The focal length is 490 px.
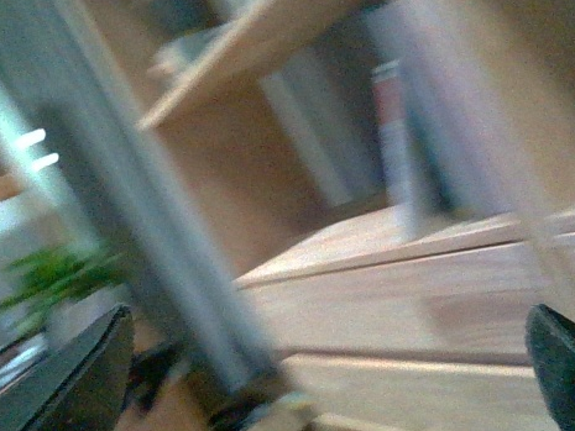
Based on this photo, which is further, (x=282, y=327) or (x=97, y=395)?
(x=282, y=327)

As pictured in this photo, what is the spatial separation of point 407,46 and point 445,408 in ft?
1.502

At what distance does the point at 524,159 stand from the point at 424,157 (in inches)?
3.82

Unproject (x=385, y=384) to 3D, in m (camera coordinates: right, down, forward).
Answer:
(0.139, 0.241, 0.699)

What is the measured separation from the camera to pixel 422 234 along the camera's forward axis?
556 millimetres

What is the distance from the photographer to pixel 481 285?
50.8cm

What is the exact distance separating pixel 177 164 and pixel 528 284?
64.1 centimetres

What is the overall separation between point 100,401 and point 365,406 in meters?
0.744

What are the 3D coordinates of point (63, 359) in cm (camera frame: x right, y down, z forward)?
(-3.6, 2.4, 8.0)

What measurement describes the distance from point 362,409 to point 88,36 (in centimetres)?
79.1

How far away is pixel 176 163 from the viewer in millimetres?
912

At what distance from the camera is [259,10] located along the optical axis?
1.747 feet

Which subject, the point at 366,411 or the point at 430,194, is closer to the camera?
the point at 430,194

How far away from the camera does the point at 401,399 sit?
0.693 meters

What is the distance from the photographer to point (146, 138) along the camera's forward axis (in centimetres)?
89.3

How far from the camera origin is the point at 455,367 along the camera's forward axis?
0.597 meters

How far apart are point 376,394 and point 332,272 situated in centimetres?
21.0

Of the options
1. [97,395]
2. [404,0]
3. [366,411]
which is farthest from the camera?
[366,411]

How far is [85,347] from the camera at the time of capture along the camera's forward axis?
0.271 feet

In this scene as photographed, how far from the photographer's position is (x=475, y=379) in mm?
581

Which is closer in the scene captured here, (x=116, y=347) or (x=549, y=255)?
(x=116, y=347)

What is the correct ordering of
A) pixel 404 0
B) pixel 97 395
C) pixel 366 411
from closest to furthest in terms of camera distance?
pixel 97 395 < pixel 404 0 < pixel 366 411

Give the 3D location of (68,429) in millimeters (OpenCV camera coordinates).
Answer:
(-33, 33, 75)
